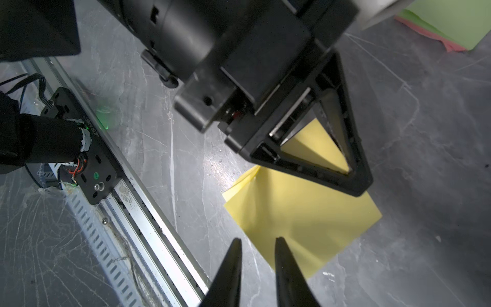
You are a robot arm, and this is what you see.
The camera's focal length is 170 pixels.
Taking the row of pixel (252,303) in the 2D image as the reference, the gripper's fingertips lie above it.
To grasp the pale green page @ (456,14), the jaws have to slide right.
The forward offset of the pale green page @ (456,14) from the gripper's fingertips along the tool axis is 5.7 in.
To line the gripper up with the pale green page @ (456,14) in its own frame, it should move 7.8 in to the right and 4.9 in up.
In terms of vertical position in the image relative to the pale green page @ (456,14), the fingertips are further down.
